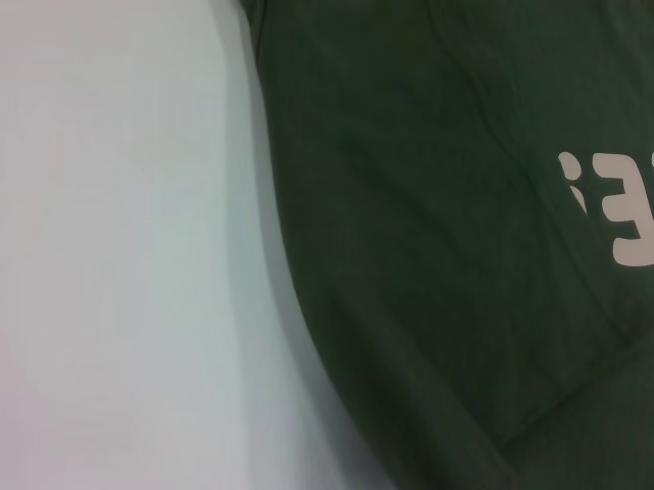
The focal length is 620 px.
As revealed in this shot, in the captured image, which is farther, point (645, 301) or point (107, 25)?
point (645, 301)

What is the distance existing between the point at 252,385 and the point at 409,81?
13.6 cm

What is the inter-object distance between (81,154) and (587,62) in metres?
0.239

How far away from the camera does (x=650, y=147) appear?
307 millimetres

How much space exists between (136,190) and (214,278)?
0.120ft

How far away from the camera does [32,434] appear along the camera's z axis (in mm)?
165

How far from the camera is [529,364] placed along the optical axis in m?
0.236

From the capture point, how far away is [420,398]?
0.205m

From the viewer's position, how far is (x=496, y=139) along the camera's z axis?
264 millimetres

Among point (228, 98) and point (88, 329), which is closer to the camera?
point (88, 329)

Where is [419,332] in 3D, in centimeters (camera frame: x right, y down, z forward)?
(3.5, 2.9, 21.8)

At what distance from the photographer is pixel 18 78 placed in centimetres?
19.0

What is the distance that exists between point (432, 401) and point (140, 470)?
0.309ft

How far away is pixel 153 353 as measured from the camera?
18.4 centimetres

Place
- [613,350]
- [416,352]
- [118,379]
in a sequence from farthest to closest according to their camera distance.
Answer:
[613,350] → [416,352] → [118,379]

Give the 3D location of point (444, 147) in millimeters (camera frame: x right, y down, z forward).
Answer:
(50, -41, 250)

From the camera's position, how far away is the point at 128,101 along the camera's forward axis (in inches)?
7.96

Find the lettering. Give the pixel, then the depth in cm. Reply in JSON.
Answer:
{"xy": [618, 209], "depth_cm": 28.5}
